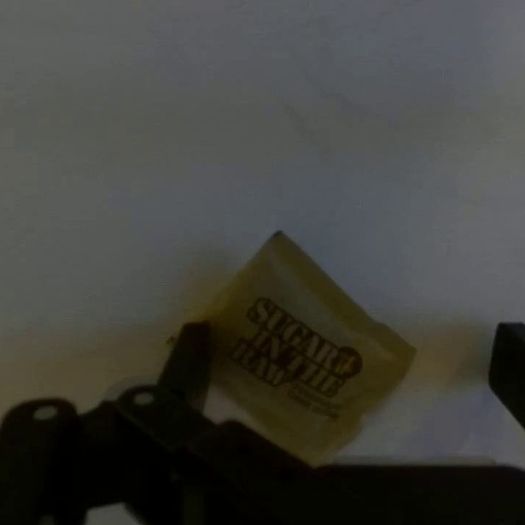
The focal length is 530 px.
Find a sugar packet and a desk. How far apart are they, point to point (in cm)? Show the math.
Sugar packet: pixel (303, 351), depth ≈ 14.9 cm
Desk: pixel (74, 183), depth ≈ 14.9 cm
Gap in the image plane ≈ 7.9 cm
Depth gap = 14.9 − 14.9 = 0.0 cm
Total distance = √(gap in the image plane² + depth gap²) = √(7.9² + 0.0²) = 7.9 cm
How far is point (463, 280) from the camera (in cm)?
15.7
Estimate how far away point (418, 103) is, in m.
0.15
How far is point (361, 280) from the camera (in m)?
0.16
